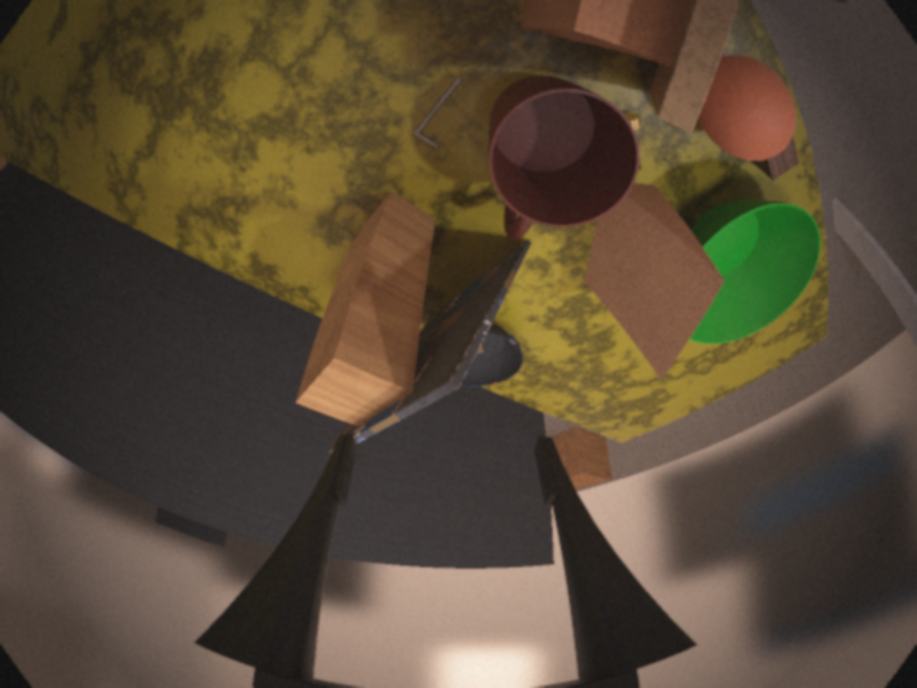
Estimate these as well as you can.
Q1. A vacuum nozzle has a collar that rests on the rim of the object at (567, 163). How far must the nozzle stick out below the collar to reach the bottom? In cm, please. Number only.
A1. 7.0

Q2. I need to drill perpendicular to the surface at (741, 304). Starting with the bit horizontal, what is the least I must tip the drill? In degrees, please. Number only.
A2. 33

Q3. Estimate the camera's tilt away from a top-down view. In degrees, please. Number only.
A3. 53

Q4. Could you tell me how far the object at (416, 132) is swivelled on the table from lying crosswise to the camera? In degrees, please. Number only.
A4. 53

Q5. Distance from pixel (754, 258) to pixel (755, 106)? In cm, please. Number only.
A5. 21.3

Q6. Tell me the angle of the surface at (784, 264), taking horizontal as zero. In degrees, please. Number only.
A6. 57

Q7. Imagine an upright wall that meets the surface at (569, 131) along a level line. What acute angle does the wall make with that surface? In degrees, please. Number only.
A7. 90

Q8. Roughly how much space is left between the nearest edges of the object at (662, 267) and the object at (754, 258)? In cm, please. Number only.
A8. 1.2

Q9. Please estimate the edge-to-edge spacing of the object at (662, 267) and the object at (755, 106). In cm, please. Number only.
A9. 6.1

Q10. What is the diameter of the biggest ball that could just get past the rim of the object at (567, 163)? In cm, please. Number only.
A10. 8.0

